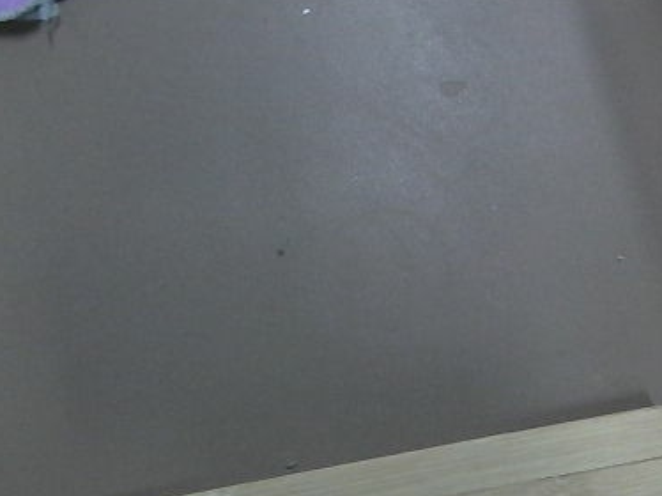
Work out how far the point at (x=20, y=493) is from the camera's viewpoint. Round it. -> Around 35 cm.
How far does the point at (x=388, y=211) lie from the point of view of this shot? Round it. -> Its depth is about 37 cm.
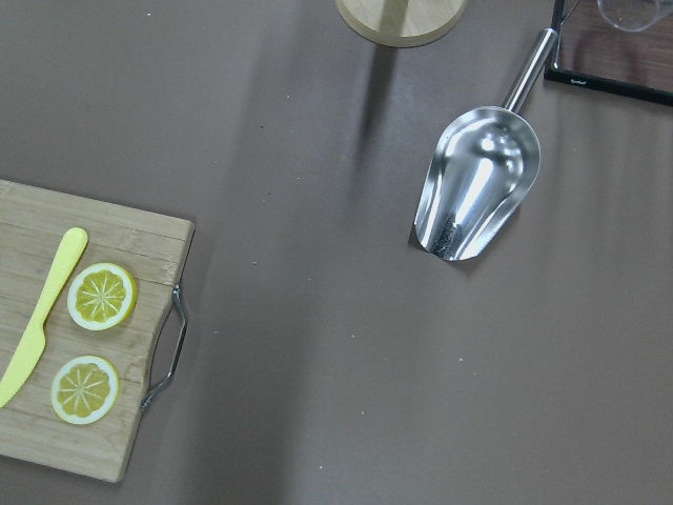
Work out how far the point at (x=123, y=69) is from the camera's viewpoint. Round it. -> Around 52 cm.
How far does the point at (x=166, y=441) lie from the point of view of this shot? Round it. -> Its depth is about 44 cm.
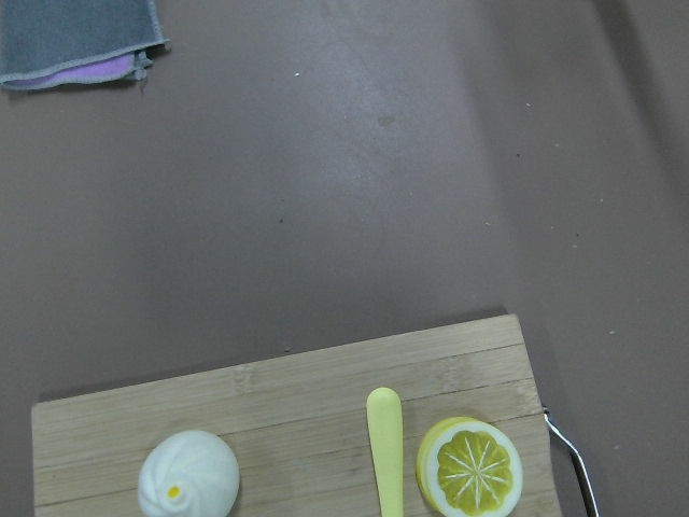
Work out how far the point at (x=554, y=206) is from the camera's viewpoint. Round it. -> Around 37 cm.
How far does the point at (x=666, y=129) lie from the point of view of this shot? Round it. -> Its depth is about 38 cm.
